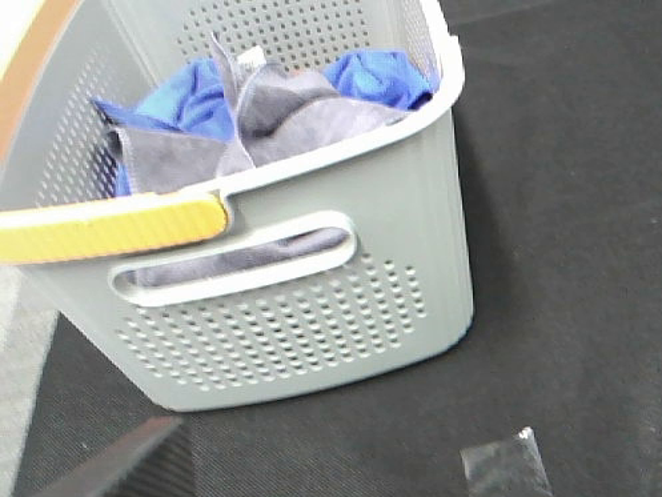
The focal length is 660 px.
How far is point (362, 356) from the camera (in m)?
0.409
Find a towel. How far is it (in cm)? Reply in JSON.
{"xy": [287, 108], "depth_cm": 45.8}
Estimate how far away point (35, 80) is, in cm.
42.9
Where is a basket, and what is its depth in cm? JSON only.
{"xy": [321, 332], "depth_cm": 38.1}
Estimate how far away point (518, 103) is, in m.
0.609
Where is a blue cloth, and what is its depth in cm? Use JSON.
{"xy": [380, 73], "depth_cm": 50.8}
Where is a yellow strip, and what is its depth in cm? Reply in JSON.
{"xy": [113, 228], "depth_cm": 28.9}
